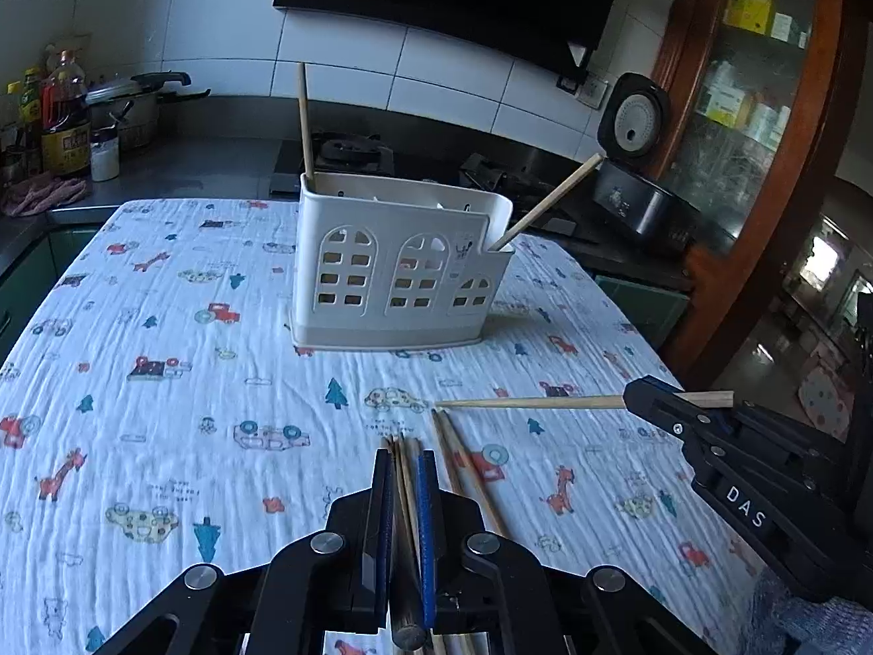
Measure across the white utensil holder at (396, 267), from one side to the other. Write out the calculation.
Actual size: about 15.5 cm
Edge pixels: (398, 349), (409, 181)
Size in the image = sqrt((409 - 398)^2 + (349 - 181)^2) = 168 px
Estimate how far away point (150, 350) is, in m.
0.310
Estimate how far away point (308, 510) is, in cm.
24.6
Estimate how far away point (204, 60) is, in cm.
76.6
